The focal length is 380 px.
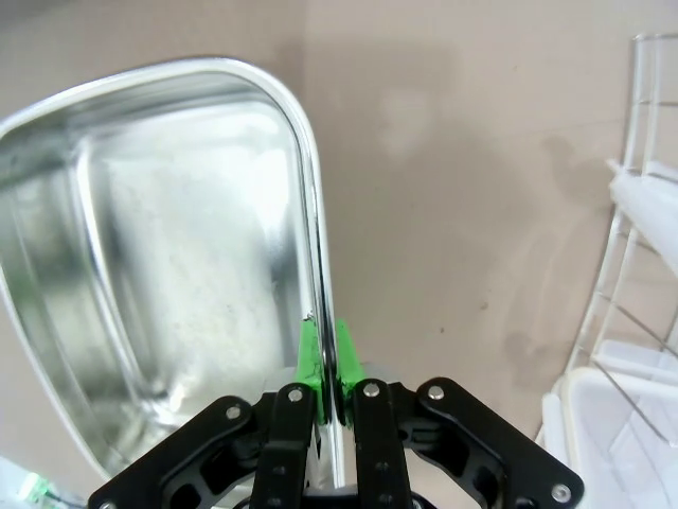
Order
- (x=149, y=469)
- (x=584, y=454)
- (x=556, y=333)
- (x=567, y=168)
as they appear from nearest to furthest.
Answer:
(x=149, y=469)
(x=584, y=454)
(x=567, y=168)
(x=556, y=333)

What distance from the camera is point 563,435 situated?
15.2 centimetres

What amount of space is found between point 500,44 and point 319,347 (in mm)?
160

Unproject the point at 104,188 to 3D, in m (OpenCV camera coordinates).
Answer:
(-0.125, -0.038, 0.172)

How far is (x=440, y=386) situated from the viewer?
0.337 ft

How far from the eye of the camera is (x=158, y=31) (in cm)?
15.9

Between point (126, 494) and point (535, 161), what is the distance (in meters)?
0.207

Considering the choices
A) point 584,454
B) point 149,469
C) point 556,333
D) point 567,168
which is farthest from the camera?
point 556,333

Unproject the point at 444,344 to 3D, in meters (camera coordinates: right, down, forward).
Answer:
(0.057, 0.047, 0.208)

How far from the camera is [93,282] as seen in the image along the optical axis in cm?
18.8

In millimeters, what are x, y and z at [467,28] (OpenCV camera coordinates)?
(59, -110, 153)

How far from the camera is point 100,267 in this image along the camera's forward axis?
7.38 inches

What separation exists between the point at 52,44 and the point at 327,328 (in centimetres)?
23.7

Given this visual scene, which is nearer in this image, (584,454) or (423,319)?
(584,454)

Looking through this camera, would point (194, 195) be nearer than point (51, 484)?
Yes

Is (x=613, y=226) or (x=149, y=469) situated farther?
(x=613, y=226)

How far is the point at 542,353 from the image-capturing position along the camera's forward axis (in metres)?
0.207

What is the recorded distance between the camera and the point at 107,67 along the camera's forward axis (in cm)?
16.5

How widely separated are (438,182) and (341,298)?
77 mm

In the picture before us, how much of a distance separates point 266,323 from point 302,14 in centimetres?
15.5

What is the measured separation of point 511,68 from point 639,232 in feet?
0.403

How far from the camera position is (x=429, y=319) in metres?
0.203

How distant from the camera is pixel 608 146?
16.5 cm
